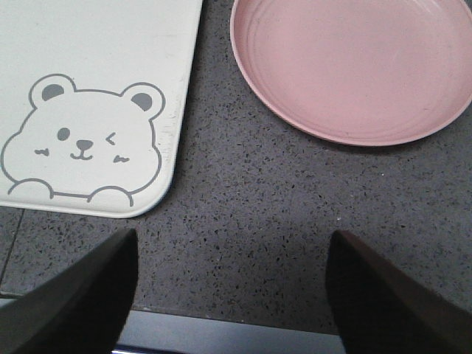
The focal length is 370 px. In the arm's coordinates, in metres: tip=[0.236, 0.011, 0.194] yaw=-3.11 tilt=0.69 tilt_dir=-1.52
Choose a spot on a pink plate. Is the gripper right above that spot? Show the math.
Pink plate: at (369, 73)
Where the gripper would land: (233, 272)
Error right in the picture ≈ 0.110 m
Error up in the picture ≈ 0.161 m
Picture right, in the arm's axes = (cos(yaw), sin(yaw)) = (cos(-3.11), sin(-3.11)) = (-1.000, -0.032)
Picture up, in the arm's axes = (-sin(yaw), cos(yaw)) = (0.032, -1.000)
Move = error right × picture right + error up × picture up = 0.110 × (-1.000, -0.032) + 0.161 × (0.032, -1.000) = (-0.105, -0.165) m
Target = tip + move = (0.236, 0.011) + (-0.105, -0.165) = (0.131, -0.154) m
Distance to move = √((-0.105)² + (-0.165)²) = 0.196 m
Lined up (within 0.02 m)? 0.196 ≥ 0.02, so no
